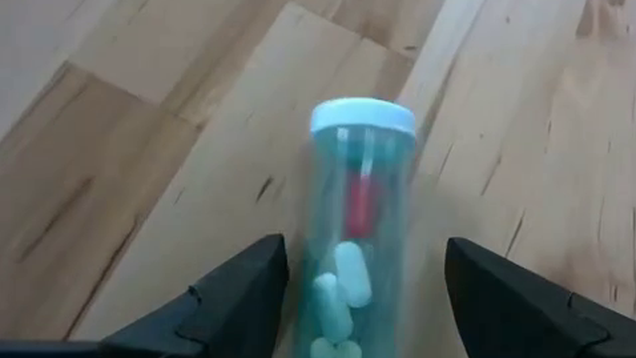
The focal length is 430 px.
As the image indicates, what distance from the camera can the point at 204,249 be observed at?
0.10 m

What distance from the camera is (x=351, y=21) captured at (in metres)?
0.12

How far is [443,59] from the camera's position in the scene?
0.407 ft

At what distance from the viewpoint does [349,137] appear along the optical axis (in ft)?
0.34

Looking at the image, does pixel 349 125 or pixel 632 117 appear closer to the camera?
pixel 349 125

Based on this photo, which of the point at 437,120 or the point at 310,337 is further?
the point at 437,120

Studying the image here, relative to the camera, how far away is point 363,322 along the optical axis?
0.10m

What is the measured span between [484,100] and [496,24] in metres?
0.03

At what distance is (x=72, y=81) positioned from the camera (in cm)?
11.3

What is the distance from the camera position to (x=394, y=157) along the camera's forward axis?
0.10 metres

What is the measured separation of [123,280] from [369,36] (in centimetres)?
9.1

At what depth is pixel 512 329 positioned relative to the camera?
7.4 cm

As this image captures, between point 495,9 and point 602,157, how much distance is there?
54mm

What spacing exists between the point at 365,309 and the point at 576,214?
0.07 metres

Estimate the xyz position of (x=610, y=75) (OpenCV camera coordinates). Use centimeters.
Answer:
(8.9, -3.1, 12.7)

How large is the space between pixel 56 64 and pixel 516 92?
4.97 inches

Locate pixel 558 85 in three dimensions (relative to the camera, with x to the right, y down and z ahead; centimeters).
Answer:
(7.1, -2.8, 12.4)

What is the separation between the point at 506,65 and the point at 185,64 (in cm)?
9.1

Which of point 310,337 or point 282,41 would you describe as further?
point 282,41

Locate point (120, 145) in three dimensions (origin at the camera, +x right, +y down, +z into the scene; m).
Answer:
(-0.049, -0.008, 0.109)

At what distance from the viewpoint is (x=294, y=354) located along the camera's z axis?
0.323 ft
